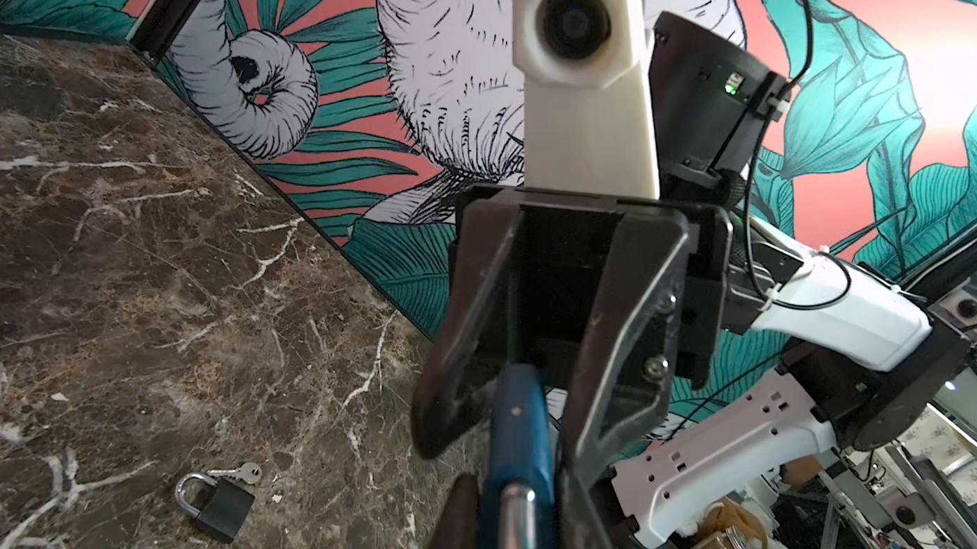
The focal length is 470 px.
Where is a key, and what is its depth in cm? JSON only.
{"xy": [248, 475], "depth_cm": 36.0}
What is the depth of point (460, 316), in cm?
12.4
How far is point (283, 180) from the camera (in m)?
0.72
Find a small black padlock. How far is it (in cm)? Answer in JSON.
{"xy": [220, 518], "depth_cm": 31.7}
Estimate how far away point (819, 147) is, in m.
0.66
